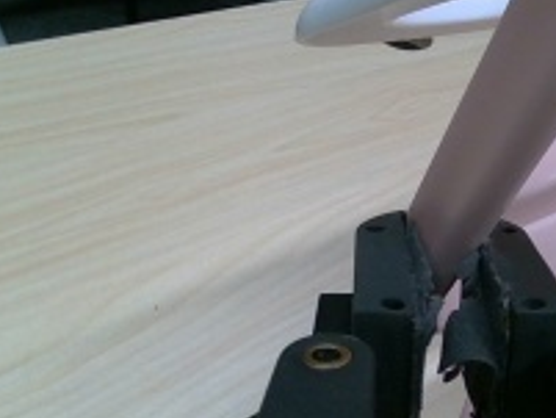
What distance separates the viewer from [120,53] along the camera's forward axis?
1.446 feet

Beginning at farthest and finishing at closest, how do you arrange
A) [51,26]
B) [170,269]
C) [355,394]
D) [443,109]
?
[51,26]
[443,109]
[170,269]
[355,394]

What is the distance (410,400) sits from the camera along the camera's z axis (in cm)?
7.8

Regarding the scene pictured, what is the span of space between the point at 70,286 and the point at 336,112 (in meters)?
0.201

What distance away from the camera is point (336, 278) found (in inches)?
11.95

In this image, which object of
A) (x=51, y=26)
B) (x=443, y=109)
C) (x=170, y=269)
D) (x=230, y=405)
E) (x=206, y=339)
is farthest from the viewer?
(x=51, y=26)

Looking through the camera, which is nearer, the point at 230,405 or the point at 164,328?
the point at 230,405

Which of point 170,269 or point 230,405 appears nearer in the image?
point 230,405

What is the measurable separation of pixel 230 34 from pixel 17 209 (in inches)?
8.45

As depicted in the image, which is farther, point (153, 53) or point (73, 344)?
point (153, 53)

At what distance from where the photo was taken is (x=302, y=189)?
0.350 meters

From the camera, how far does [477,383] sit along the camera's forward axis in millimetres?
80

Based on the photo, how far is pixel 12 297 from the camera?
29.1 centimetres

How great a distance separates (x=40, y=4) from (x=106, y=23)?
0.187m

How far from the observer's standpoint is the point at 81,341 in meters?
0.275

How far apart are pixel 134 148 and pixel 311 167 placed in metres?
0.102

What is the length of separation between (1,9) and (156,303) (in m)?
1.643

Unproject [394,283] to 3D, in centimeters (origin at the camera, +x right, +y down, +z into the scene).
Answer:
(1.7, 1.1, 8.7)

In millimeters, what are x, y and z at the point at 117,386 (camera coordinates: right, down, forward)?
(-65, 73, 259)

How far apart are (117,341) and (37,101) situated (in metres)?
0.189

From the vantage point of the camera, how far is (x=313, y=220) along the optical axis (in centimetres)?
33.3

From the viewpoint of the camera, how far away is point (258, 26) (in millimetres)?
483

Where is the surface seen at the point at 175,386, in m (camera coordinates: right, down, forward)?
(-0.042, 0.074, 0.259)
